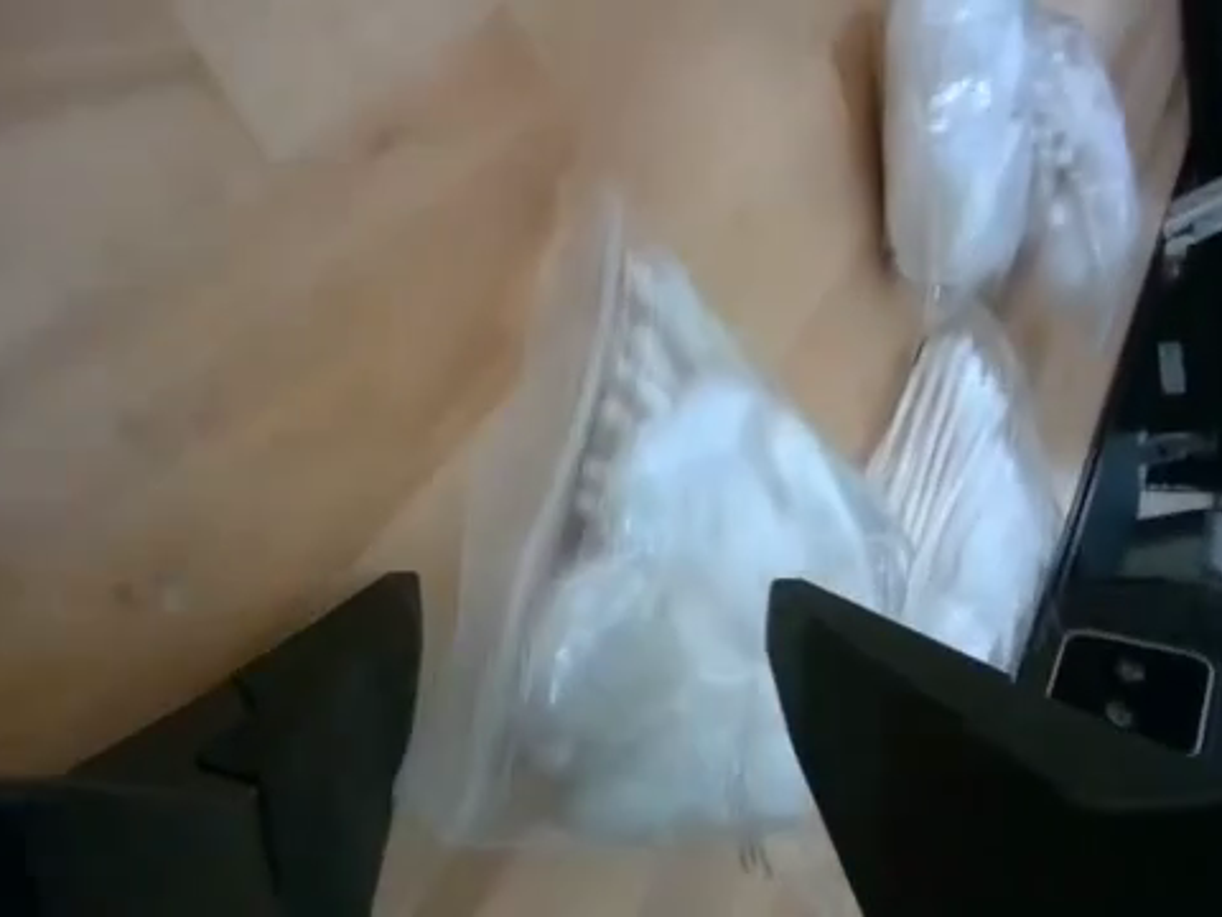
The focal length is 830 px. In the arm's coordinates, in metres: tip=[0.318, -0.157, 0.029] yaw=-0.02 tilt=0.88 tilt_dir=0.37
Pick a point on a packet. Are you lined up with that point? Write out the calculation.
Packet: pixel (703, 612)
Going straight down, the gripper lands at: (560, 604)
Error right in the picture: about 0.024 m
Error up in the picture: about -0.005 m
Picture right, in the arm's axes = (cos(yaw), sin(yaw)) = (cos(-0.02), sin(-0.02)) = (1.000, -0.020)
Picture up, in the arm's axes = (-sin(yaw), cos(yaw)) = (0.020, 1.000)
Move = error right * picture right + error up * picture up = 0.024 * (1.000, -0.020) + (-0.005) * (0.020, 1.000) = (0.024, -0.005) m
Goal = tip + move = (0.318, -0.157) + (0.024, -0.005) = (0.342, -0.162) m
Distance to move = sqrt(0.024^2 + (-0.005)^2) = 0.025 m
Lined up (within 0.02 m)? 0.025 >= 0.02, so no
